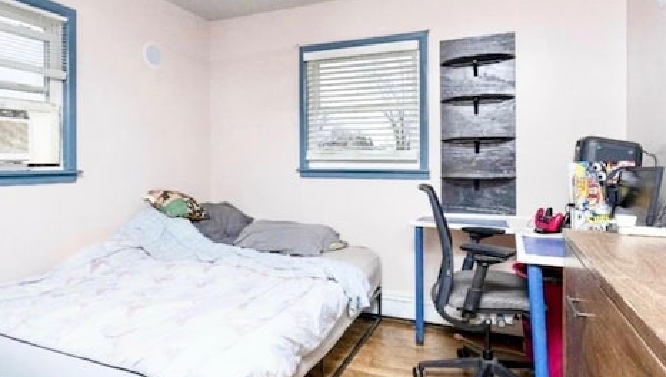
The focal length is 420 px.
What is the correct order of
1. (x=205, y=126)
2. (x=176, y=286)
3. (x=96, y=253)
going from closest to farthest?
(x=176, y=286) → (x=96, y=253) → (x=205, y=126)

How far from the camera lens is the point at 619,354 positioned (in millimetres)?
791

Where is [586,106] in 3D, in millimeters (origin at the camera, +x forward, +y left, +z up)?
(2830, -1653, 542)

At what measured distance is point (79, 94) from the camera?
2.62m

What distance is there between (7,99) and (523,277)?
300cm

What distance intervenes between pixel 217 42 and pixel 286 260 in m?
2.30

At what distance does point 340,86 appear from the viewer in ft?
11.3

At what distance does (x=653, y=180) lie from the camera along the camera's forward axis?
1.72 metres

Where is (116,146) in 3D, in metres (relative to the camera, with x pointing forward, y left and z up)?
(2.91, 1.54, 0.30)

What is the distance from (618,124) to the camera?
9.10ft

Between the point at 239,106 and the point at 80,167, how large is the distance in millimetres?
1490

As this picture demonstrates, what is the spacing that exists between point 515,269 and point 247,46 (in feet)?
9.11

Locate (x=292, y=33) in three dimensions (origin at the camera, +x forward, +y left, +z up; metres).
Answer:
(3.53, 0.35, 1.32)

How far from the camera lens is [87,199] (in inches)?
106

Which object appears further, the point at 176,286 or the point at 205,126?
the point at 205,126

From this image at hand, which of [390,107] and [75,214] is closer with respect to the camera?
[75,214]

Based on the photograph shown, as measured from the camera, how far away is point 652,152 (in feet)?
7.26

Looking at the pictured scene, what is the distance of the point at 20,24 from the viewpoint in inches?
91.1

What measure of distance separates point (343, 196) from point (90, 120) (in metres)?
1.91

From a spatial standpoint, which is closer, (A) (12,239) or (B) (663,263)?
(B) (663,263)

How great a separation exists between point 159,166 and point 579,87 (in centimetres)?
308

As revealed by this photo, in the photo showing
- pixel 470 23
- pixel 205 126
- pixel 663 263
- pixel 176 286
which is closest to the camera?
pixel 663 263

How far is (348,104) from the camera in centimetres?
343
